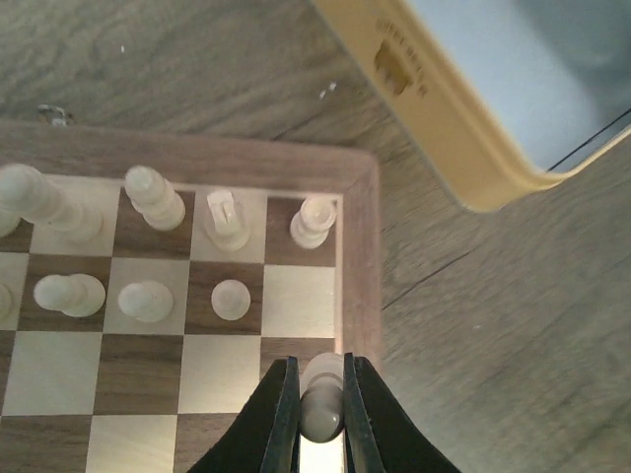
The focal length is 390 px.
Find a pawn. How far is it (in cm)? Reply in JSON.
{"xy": [75, 295], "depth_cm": 13.3}
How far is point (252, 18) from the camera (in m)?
0.213
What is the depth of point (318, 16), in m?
0.220
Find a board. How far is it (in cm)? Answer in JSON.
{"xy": [108, 391], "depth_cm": 14.6}
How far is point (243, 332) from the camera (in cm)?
15.8
